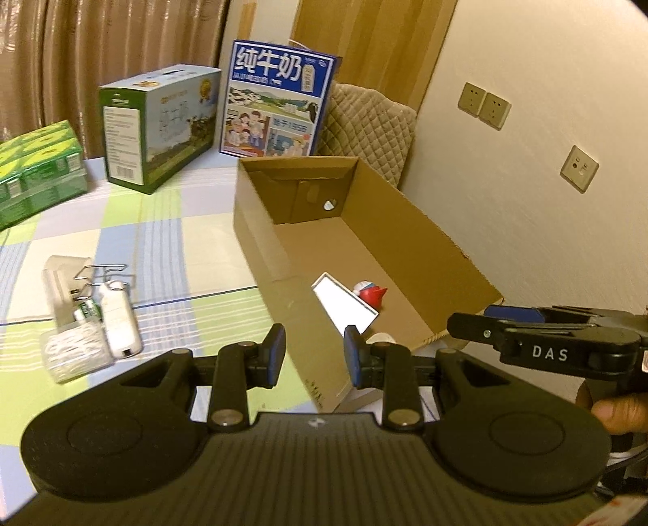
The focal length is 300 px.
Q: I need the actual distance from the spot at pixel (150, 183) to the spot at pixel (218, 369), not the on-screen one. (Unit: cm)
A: 52.4 cm
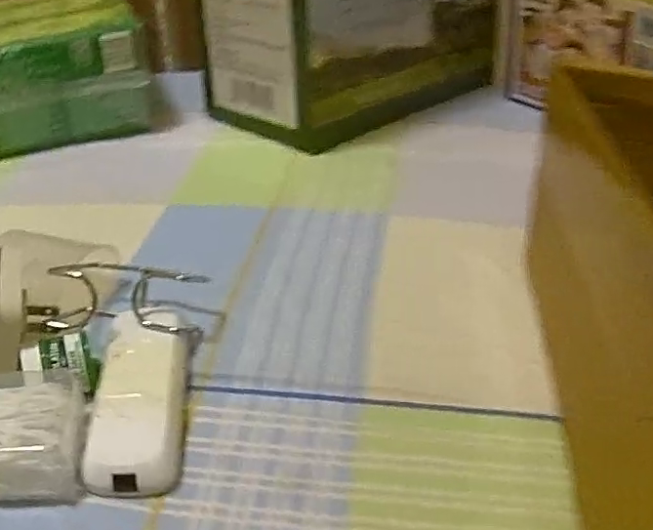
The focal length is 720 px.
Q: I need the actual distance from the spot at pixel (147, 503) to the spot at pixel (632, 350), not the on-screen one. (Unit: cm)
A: 19.2 cm
